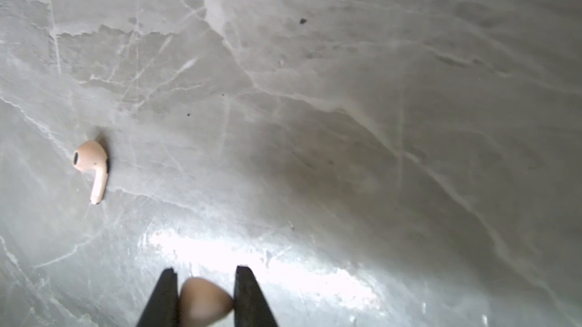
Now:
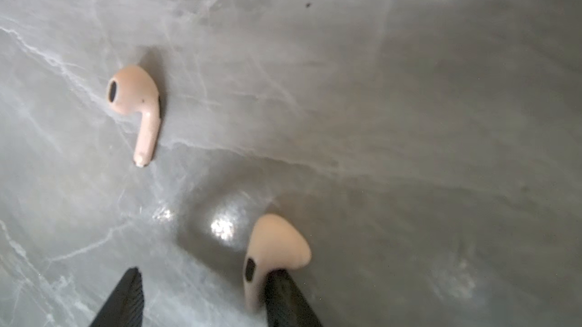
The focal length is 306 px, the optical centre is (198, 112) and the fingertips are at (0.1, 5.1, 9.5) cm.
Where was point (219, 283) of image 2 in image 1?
[141, 283]
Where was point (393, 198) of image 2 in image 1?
[232, 230]
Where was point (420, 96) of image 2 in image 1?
[243, 172]
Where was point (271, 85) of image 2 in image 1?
[170, 158]
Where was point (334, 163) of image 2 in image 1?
[203, 208]
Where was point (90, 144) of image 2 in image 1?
[64, 186]
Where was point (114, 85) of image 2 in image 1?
[76, 155]
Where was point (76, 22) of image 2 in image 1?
[59, 106]
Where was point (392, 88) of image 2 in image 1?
[229, 166]
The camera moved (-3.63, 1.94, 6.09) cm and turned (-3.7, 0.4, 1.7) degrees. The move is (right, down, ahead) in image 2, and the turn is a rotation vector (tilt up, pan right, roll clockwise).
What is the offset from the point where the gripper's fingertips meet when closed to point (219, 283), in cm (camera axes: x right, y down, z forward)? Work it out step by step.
Match in image 1: (141, 283)
Lens distortion: small
With the camera's turn undone = (141, 283) rotated by (3.7, -0.4, -1.7) degrees = (145, 260)
Disparity in x = 145 - 219 = -74 px
Pixels from centre = 145 - 198 = -53 px
Depth = (focal length * move right - pixels from centre * move ahead) / disparity = (306 * (-3.63) - (-53) * 6.09) / (-74) = (-1110.78 - (-322.77)) / (-74) = -788.01 / (-74) = 10.6 cm
Right of the camera: about 0.7 cm
Down from the camera: about 5.5 cm
From the fingertips = (right, down, depth) - fingertips = (0.7, 5.5, 10.6) - (0.1, 5.1, 9.5) = (0.6, 0.4, 1.1) cm
Would the fingertips close on that exact spot? maybe
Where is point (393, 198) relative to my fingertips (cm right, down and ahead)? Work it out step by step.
Match in image 1: (232, 230)
Lens distortion: small
With the camera's turn undone = (232, 230) rotated by (3.7, -0.4, -1.7) degrees = (232, 207)
Disparity in x = 232 - 393 = -161 px
Pixels from centre = 232 - 198 = 34 px
Depth = (focal length * move right - pixels from centre * move ahead) / disparity = (306 * (-3.63) - 34 * 6.09) / (-161) = (-1110.78 - 207.06) / (-161) = -1317.84 / (-161) = 8.2 cm
Right of the camera = (x - centre x) * depth / focal length = (393 - 198) * 8.2 / 306 = 5.2 cm
Down from the camera = (y - centre y) * depth / focal length = (198 - 112) * 8.2 / 306 = 2.3 cm
From the fingertips = (right, down, depth) - fingertips = (5.2, 2.3, 8.2) - (0.1, 5.1, 9.5) = (5.1, -2.8, -1.3) cm
Would the fingertips close on that exact spot? no
